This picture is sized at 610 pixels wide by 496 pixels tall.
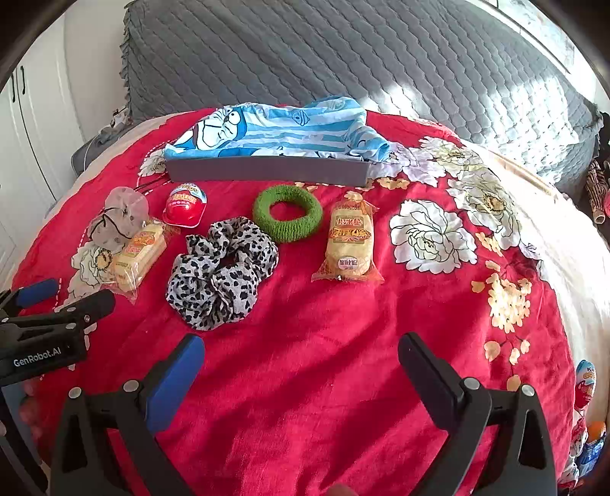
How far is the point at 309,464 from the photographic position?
0.365ft

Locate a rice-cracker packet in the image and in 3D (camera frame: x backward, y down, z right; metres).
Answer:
(139, 258), at (-0.193, -0.006, -0.164)

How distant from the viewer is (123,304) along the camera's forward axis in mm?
180

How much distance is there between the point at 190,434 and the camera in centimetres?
11.6

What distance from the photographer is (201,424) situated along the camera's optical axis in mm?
123

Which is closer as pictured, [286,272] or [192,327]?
[192,327]

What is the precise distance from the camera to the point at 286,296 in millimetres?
190

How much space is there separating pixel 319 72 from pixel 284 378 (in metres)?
0.730

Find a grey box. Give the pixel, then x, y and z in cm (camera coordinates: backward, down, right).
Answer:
(267, 170), at (-29.1, -12.4, -4.8)

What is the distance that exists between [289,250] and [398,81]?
26.07 inches

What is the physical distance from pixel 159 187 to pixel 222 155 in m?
0.126

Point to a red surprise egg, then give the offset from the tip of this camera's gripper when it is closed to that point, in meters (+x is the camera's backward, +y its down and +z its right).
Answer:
(185, 206), offset (-0.102, -0.100, -0.132)

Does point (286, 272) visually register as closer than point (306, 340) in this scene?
No

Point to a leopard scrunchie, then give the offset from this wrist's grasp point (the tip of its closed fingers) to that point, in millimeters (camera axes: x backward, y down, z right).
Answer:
(221, 271), offset (-40, -31, -63)

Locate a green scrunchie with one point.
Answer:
(288,214)

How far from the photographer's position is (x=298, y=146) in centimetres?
35.8

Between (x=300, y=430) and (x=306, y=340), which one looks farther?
(x=306, y=340)

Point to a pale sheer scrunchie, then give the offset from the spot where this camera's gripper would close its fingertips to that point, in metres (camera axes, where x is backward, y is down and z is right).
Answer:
(116, 218), offset (-0.084, -0.092, -0.227)

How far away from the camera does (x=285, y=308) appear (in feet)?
0.597

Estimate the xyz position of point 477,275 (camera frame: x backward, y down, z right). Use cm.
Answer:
(-18.0, 1.1, 16.7)

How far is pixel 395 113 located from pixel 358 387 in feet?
2.372

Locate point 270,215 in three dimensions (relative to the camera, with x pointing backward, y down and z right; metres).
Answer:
(-0.229, -0.048, -0.033)

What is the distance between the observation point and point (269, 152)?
0.282m
